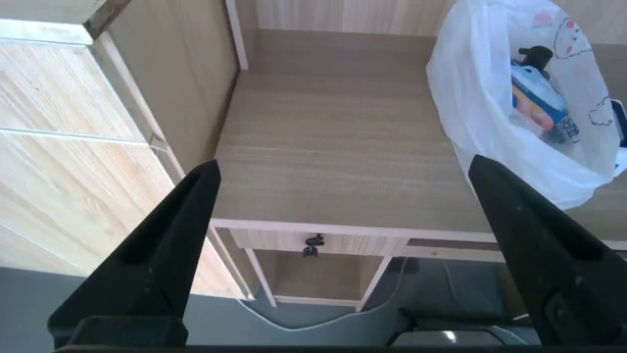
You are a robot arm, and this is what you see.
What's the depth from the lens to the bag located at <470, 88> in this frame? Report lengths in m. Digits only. 0.444
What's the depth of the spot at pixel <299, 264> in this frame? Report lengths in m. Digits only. 1.012
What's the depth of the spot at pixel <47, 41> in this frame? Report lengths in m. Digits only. 0.275
